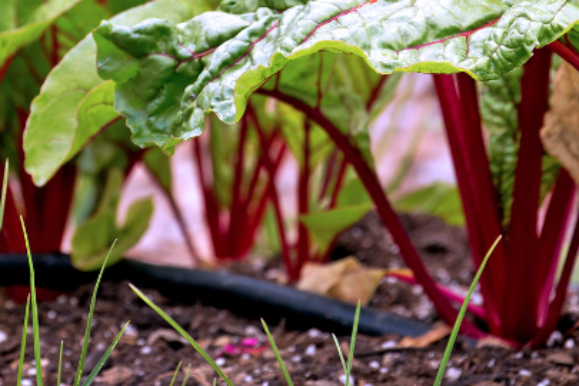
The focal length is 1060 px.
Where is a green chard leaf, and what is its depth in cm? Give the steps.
Location: (318, 22)
Endpoints: (103, 73), (566, 0)
Apparent span = sqrt((566 - 103)**2 + (73 - 0)**2) = 469 px
Real span ~ 20.7 cm
Depth = focal length * real span / apparent span = 1060 * 20.7 / 469 = 46.8 cm
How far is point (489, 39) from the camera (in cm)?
43.7
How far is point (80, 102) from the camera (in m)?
0.546
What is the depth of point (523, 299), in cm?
59.5
